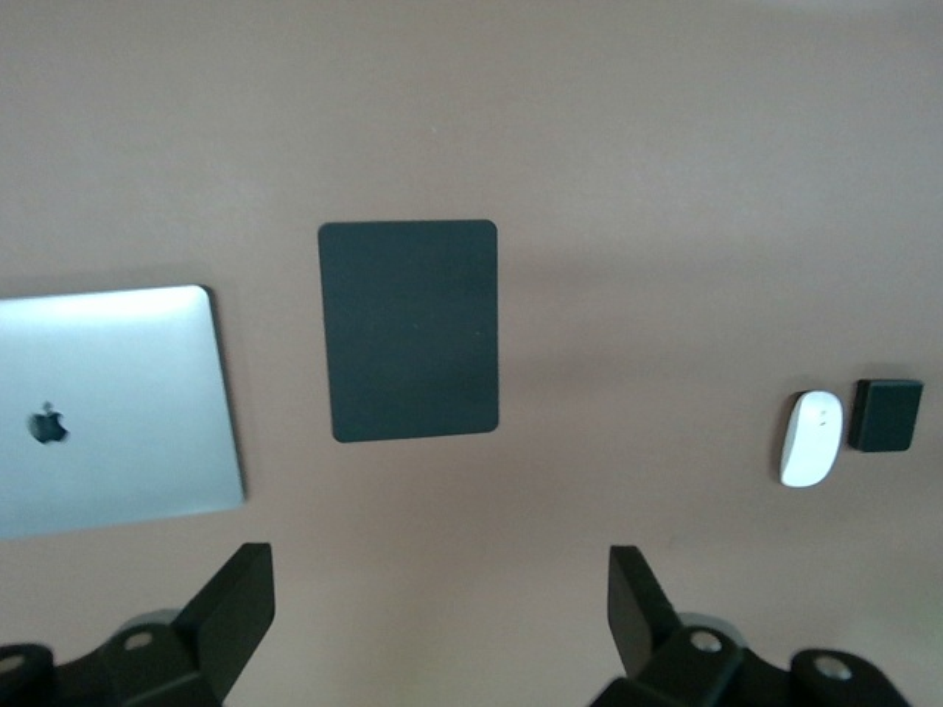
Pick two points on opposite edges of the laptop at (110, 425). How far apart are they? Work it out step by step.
Real size: about 21.2 cm
Edges: (93, 294), (123, 522)
Apparent size = sqrt((123 - 93)^2 + (522 - 294)^2) = 230 px
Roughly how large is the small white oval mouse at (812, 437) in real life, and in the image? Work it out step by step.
Real size: about 11.1 cm
Edges: (803, 486), (822, 391)
Apparent size = sqrt((822 - 803)^2 + (486 - 391)^2) = 97 px
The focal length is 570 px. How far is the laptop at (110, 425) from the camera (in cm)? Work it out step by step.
Distance from the camera = focal length * real size / apparent size = 570 * 21.2 / 230 = 52.5 cm
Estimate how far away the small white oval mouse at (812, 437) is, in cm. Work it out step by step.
Distance from the camera = focal length * real size / apparent size = 570 * 11.1 / 97 = 65.2 cm
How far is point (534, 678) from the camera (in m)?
0.66
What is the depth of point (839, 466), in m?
0.67
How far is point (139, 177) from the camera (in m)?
0.48
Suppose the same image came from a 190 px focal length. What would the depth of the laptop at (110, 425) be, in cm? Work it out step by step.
Distance from the camera = focal length * real size / apparent size = 190 * 21.2 / 230 = 17.5 cm
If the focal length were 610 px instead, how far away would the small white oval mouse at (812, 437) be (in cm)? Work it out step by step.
Distance from the camera = focal length * real size / apparent size = 610 * 11.1 / 97 = 69.8 cm
